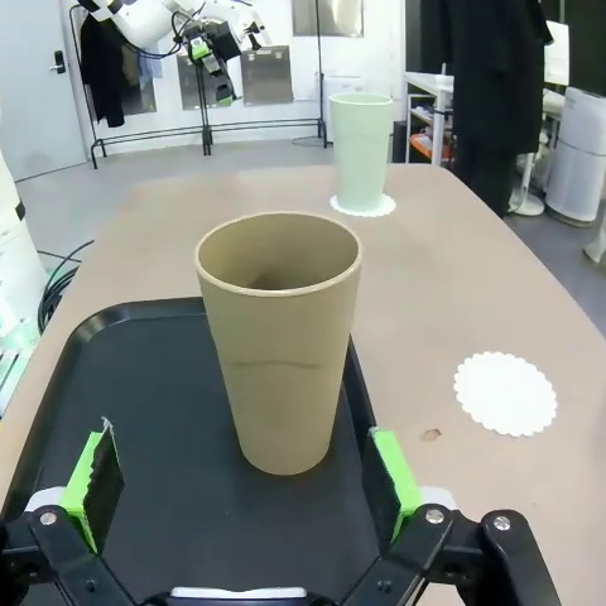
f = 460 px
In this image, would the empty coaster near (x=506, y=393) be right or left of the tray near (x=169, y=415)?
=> Right.
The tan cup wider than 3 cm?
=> Yes.
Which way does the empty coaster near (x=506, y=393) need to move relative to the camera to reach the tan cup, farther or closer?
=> Closer.
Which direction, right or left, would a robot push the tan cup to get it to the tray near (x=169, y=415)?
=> Left.
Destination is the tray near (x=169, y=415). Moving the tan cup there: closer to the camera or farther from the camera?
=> Farther.
